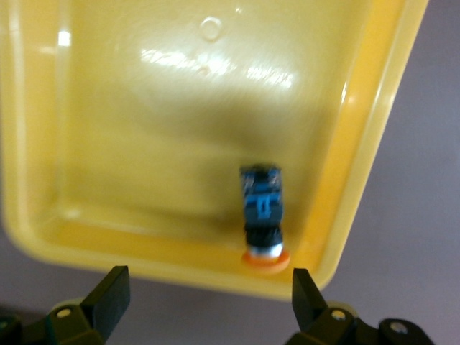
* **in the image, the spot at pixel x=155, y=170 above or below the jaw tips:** above
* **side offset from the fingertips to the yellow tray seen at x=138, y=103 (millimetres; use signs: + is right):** -61
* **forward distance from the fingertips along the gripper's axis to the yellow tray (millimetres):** 64
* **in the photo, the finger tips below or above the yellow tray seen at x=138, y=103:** below
